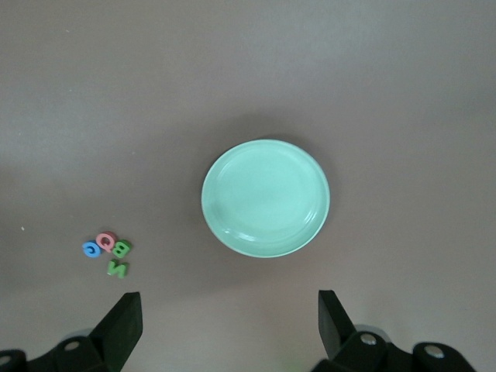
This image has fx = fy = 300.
Question: will need to grip the pale green plate, how wide is it
Use millimeters.
Answer: 198

